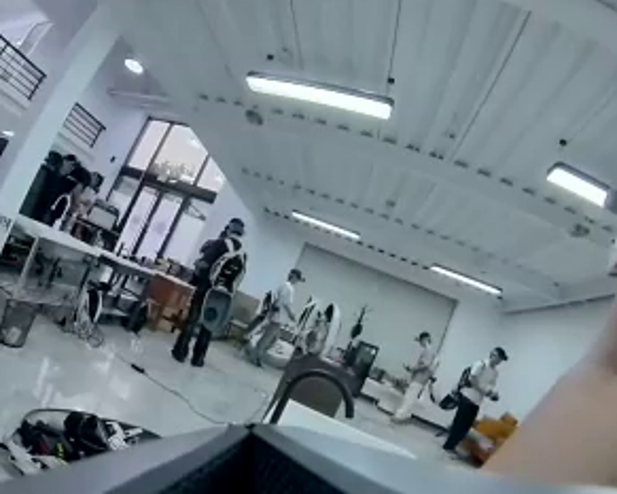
Operator: what is distance of the spot at [346, 130] to the camera
Robot: 3.4 m
Operator: please estimate depth for the spot at [386, 223]
Robot: 4.8 m
Operator: What's the camera depth reading for the spot at [425, 185]?
Robot: 3.7 m
